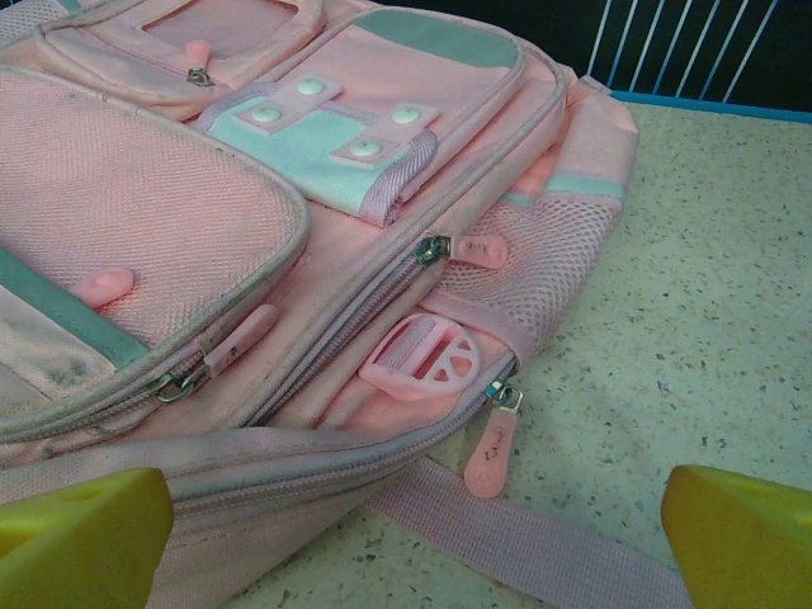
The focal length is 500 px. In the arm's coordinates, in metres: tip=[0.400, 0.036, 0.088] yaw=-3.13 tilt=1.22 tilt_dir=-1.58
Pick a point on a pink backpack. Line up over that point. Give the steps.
Pink backpack: pixel (300, 222)
Where the gripper would land: (403, 599)
Gap right in the image ≈ -0.040 m
Gap up in the image ≈ 0.109 m
Image right, in the arm's axes = (cos(yaw), sin(yaw)) = (cos(-3.13), sin(-3.13)) = (-1.000, -0.012)
Image up, in the arm's axes = (-sin(yaw), cos(yaw)) = (0.012, -1.000)
Move = gap right · image right + gap up · image up = -0.040 · (-1.000, -0.012) + 0.109 · (0.012, -1.000) = (0.041, -0.109) m
Target = tip + move = (0.400, 0.036) + (0.041, -0.109) = (0.441, -0.073) m
Length of the move = √(0.041² + (-0.109)²) = 0.116 m
Lined up before the move (within 0.02 m)? 0.116 ≥ 0.02, so no
